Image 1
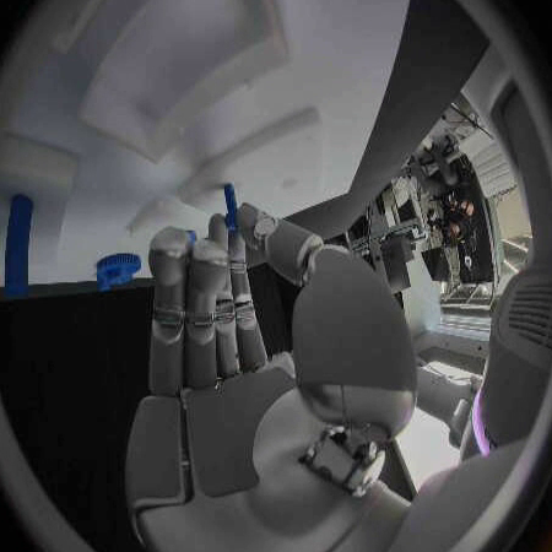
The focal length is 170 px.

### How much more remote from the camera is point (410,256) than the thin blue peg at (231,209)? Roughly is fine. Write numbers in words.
One hundred seven centimetres

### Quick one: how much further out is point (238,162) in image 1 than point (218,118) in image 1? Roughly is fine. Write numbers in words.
Three centimetres

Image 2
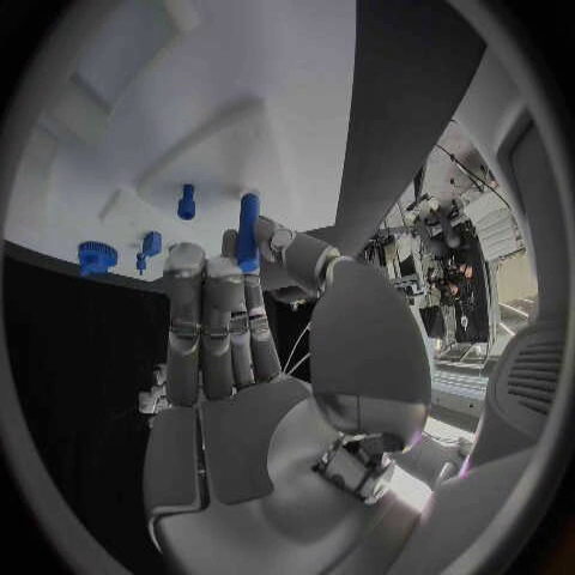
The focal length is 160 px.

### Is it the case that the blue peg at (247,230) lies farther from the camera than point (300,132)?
Yep

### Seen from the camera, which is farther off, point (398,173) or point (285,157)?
Point (398,173)

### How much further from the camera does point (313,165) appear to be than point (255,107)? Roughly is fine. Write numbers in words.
Five centimetres

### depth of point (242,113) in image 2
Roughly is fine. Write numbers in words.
Seven centimetres

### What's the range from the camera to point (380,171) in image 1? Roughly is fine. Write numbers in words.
Nineteen centimetres

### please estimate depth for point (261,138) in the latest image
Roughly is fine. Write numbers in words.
Eight centimetres

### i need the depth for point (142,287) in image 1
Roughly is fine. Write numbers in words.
Thirty-six centimetres

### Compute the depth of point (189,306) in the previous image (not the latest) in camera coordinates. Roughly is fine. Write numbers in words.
Eight centimetres

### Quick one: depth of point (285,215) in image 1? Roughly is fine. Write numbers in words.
Twenty-four centimetres

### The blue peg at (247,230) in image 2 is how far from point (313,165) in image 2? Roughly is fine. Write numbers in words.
Seven centimetres

